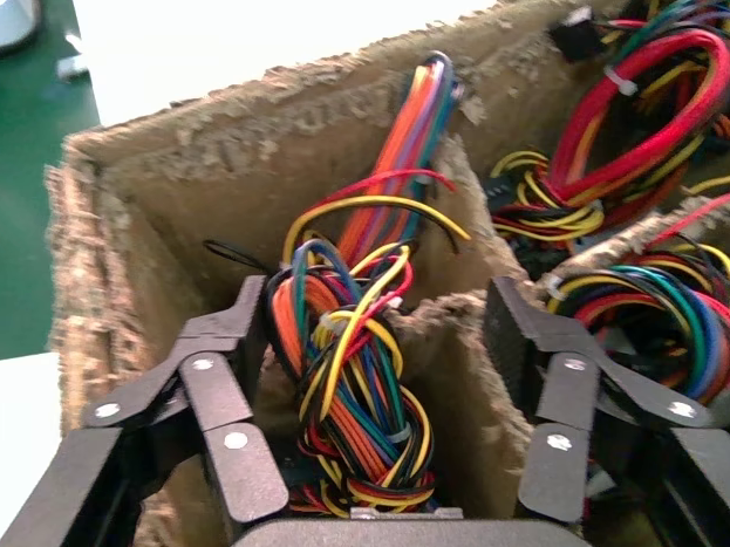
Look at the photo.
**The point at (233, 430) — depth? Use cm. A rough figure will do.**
9

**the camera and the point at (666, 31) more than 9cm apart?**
yep

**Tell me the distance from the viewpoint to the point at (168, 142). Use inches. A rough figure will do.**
7

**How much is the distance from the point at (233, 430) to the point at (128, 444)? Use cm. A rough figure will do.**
2

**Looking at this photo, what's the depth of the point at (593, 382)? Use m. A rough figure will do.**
0.10

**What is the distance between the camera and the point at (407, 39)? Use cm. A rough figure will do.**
20

